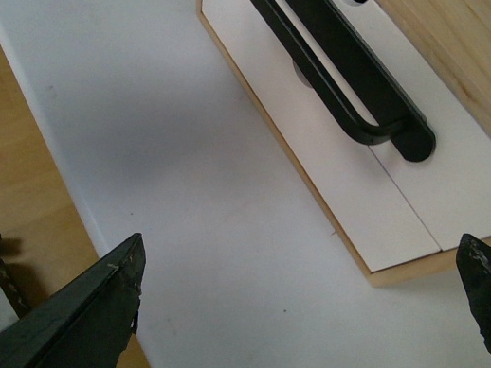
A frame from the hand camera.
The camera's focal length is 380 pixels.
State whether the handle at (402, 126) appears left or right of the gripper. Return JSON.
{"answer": "right"}

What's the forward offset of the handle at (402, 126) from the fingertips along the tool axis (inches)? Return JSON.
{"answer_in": 4.5}

